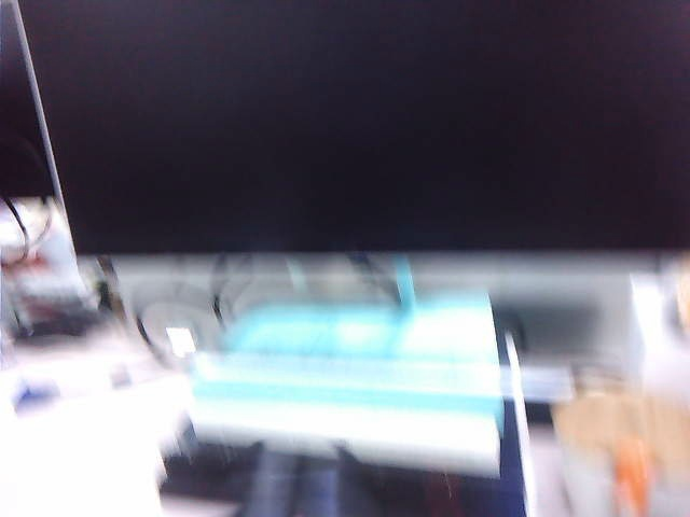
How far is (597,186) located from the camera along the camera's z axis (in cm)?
36.4

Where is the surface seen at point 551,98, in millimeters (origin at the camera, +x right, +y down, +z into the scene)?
(144, -114, 355)

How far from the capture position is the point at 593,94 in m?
0.350

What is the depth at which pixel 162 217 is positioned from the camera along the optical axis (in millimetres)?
445

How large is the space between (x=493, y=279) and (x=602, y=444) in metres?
0.255

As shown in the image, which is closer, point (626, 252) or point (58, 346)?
point (626, 252)

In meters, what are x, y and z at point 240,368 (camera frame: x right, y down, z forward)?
(-0.094, 0.095, 0.418)

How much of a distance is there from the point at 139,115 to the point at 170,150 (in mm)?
37

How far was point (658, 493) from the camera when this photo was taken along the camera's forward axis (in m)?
0.307

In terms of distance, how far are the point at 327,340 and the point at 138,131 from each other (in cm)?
24.9

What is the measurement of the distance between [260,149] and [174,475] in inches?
10.92

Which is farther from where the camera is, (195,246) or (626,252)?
(195,246)

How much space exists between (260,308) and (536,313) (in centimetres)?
31.3

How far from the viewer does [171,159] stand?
16.68 inches

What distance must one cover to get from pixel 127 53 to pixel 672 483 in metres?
0.497

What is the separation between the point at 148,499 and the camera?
0.418 meters

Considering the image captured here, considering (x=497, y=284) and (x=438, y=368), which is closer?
(x=438, y=368)

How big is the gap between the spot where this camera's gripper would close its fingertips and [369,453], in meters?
0.314

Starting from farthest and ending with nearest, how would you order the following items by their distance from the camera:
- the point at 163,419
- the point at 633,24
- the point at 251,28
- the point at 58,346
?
1. the point at 58,346
2. the point at 163,419
3. the point at 251,28
4. the point at 633,24

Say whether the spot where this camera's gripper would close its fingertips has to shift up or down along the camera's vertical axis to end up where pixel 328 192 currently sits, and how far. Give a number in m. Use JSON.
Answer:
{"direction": "up", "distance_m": 0.091}

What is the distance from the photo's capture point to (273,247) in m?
0.432

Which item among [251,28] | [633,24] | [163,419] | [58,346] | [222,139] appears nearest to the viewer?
[633,24]

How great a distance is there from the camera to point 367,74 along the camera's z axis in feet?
1.220

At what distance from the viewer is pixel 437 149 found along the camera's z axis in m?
0.379

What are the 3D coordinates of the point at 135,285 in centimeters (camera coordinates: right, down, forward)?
(-30.5, 4.1, 69.5)

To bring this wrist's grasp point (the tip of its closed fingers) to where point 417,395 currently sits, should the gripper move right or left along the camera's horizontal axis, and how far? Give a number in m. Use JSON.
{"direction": "right", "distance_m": 0.060}

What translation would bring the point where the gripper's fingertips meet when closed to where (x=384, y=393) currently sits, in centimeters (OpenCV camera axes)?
(3.5, 6.9, 28.6)
